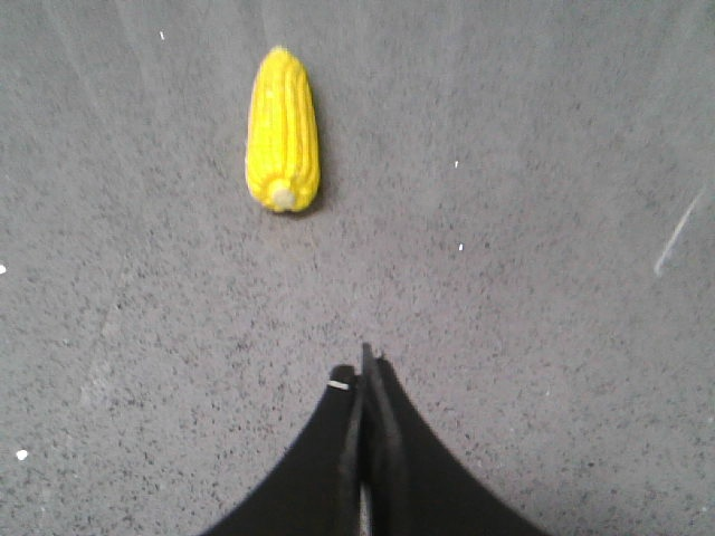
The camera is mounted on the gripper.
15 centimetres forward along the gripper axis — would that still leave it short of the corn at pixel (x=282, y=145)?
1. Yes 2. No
1
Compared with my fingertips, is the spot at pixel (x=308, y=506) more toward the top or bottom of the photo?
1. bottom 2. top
1
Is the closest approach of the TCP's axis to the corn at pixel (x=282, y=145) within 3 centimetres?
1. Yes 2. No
2
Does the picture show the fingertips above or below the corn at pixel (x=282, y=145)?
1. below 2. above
1
